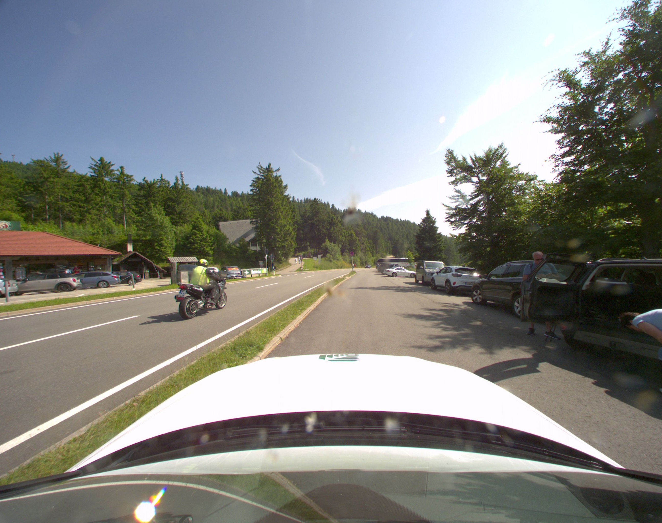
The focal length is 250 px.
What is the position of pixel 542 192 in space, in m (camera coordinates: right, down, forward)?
(8.82, -2.85, 10.54)

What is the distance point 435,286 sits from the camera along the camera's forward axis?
50.9 ft

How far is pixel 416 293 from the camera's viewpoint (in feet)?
40.0

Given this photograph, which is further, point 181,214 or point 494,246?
point 181,214

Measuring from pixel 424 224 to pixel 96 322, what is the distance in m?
45.1

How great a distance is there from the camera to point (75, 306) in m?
8.82

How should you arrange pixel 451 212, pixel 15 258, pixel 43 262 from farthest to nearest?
pixel 43 262 > pixel 15 258 > pixel 451 212

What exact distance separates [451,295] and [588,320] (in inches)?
336

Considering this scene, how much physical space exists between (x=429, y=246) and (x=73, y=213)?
258 ft

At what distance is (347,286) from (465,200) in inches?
403

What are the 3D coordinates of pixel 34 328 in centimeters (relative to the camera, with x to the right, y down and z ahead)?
(-727, 162, 599)

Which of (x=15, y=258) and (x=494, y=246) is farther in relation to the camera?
(x=15, y=258)

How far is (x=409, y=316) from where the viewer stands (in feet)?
22.3

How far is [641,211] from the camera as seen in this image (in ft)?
24.6

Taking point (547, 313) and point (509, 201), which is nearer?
point (547, 313)

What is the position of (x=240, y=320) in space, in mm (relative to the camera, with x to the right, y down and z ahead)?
(-2511, 1586, 6541)

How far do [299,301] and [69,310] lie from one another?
7562mm

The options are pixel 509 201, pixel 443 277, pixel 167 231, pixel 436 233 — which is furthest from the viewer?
pixel 436 233

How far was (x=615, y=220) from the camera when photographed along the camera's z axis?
30.2ft

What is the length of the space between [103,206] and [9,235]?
35.2m

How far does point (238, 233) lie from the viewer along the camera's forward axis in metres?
74.9

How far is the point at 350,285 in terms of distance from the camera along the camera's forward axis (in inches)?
678

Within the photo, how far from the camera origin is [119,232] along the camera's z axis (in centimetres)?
4243
